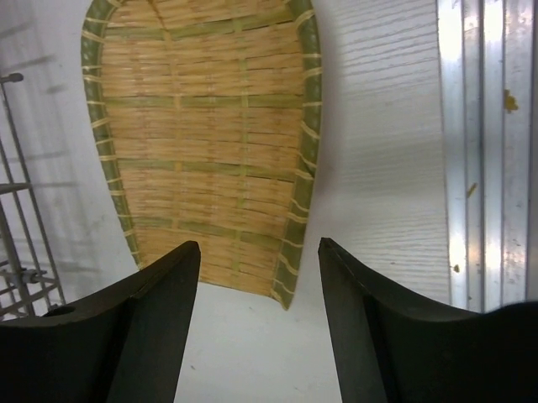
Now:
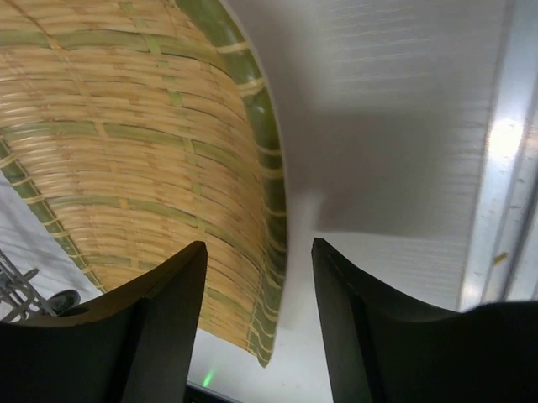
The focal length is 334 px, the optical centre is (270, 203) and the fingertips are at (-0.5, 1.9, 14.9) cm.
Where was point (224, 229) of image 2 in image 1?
[264, 166]
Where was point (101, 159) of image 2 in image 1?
[169, 128]
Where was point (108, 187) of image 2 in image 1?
[168, 152]
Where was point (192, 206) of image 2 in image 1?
[238, 156]
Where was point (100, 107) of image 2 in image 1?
[182, 84]
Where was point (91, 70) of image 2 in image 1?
[185, 55]
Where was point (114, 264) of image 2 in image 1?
[156, 227]
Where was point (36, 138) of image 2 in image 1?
[127, 108]
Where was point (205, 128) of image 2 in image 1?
[261, 81]
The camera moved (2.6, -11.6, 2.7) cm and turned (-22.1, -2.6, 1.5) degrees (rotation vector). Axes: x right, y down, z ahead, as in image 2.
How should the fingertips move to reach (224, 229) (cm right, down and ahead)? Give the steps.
Match in image 1: (264, 166)
Lens distortion: small
With the camera's turn undone = (264, 166) rotated by (22.1, 2.6, -1.5) degrees = (277, 22)
Disparity in y = 22 - 229 = -207 px
Pixels from centre = 22 - 203 = -181 px
Depth = (focal length · move down - pixels from centre · move ahead) / disparity = (334 · (-11.6) - (-181) · 2.7) / (-207) = (-3874.4 - (-488.7)) / (-207) = -3385.7 / (-207) = 16.4 cm
Right of the camera = (x - centre x) · depth / focal length = (224 - 270) · 16.4 / 334 = -2.3 cm
Down from the camera = (y - centre y) · depth / focal length = (229 - 203) · 16.4 / 334 = 1.3 cm
From the fingertips = (right, down, depth) - fingertips = (-2.3, 1.3, 16.4) - (-0.5, 1.9, 14.9) = (-1.8, -0.6, 1.5) cm
Between the fingers? maybe
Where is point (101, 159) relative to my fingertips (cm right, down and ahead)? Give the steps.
Match in image 1: (169, 128)
Lens distortion: small
With the camera's turn undone = (169, 128) rotated by (22.1, 2.6, -1.5) degrees = (165, -23)
Disparity in y = -23 - 159 = -182 px
Pixels from centre = -23 - 203 = -226 px
Depth = (focal length · move down - pixels from centre · move ahead) / disparity = (334 · (-11.6) - (-226) · 2.7) / (-182) = (-3874.4 - (-610.2)) / (-182) = -3264.2 / (-182) = 17.9 cm
Right of the camera = (x - centre x) · depth / focal length = (101 - 270) · 17.9 / 334 = -9.1 cm
Down from the camera = (y - centre y) · depth / focal length = (159 - 203) · 17.9 / 334 = -2.4 cm
From the fingertips = (right, down, depth) - fingertips = (-9.1, -2.4, 17.9) - (-0.5, 1.9, 14.9) = (-8.6, -4.3, 3.0) cm
Between the fingers? no
